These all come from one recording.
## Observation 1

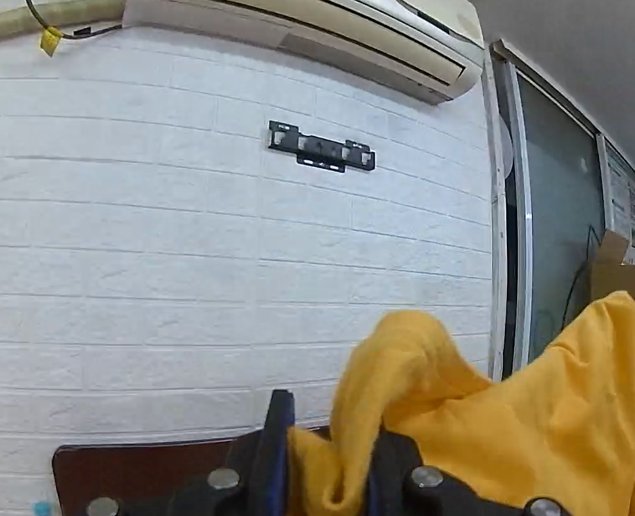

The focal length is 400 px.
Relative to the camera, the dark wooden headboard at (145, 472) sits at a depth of 55.8 centimetres.
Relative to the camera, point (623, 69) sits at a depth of 105.7 centimetres.
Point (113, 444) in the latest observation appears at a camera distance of 55.0 centimetres.
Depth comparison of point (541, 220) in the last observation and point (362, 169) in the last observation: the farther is point (541, 220) in the last observation.
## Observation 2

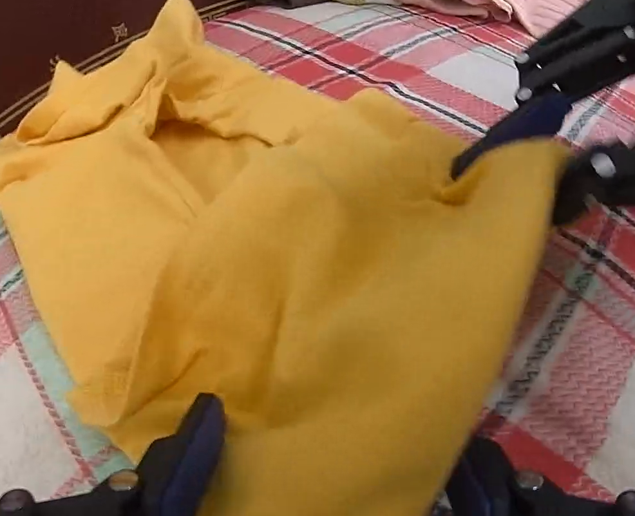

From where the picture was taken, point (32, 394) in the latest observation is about 13.3 centimetres away.
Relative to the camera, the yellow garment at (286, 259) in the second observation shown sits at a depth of 13.2 centimetres.
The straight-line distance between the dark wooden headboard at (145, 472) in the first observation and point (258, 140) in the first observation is 63.5 centimetres.
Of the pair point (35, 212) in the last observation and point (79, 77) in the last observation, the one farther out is point (79, 77) in the last observation.
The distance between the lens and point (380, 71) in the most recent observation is 28.0 centimetres.
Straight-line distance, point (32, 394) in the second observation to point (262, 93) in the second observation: 20.6 centimetres.
